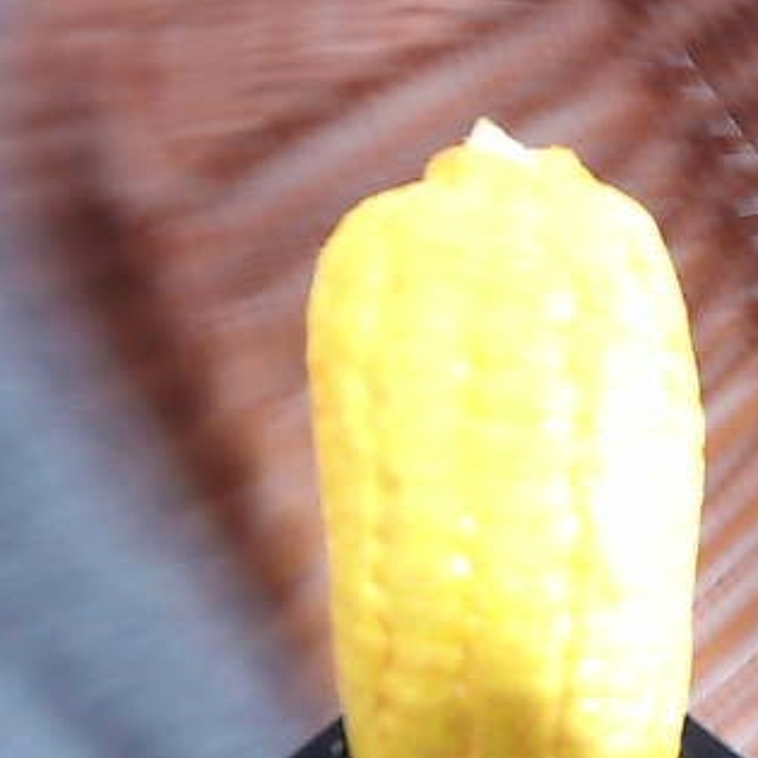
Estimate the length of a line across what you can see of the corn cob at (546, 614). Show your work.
True size ≈ 3.6 cm
Edges: (333, 631), (691, 604)
Apparent size = √((691 − 333)² + (631 − 604)²) = 359 px
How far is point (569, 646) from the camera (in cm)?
10.1
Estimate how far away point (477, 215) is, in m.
0.10
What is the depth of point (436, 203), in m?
0.10
